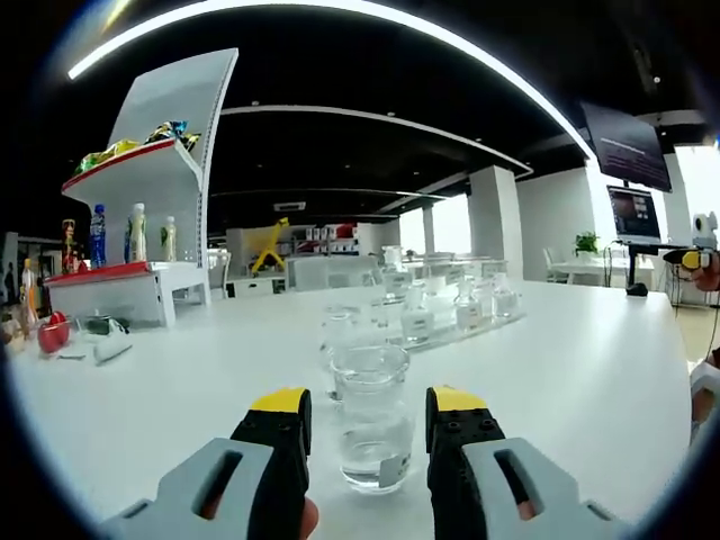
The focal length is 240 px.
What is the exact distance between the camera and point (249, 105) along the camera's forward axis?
204.2 cm

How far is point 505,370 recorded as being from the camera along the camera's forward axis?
0.765 feet

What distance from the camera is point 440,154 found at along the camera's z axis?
12.327 feet

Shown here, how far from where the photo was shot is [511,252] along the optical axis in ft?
12.918

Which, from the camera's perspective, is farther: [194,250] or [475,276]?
[194,250]

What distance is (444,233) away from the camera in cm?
555.2

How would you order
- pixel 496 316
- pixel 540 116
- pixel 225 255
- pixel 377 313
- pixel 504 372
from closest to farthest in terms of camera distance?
pixel 504 372, pixel 377 313, pixel 496 316, pixel 225 255, pixel 540 116

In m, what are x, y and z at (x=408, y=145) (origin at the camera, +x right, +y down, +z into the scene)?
(0.681, -2.098, 3.470)

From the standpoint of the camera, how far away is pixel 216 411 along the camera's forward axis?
0.174 meters

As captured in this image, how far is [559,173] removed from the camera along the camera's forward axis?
11.438ft

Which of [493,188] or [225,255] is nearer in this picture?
[225,255]

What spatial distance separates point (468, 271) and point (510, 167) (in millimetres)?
4976

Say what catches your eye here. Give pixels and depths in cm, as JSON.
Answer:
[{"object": "reagent rack", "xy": [450, 313], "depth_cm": 36.8}, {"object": "reagent bottle", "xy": [374, 419], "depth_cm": 10.2}]

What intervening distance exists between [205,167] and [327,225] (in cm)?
489.4

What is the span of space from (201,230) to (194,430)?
0.845 meters

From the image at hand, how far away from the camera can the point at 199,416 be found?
6.21 inches

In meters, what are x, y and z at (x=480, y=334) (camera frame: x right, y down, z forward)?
(0.195, 0.105, 0.367)

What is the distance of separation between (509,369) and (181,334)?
2.009ft
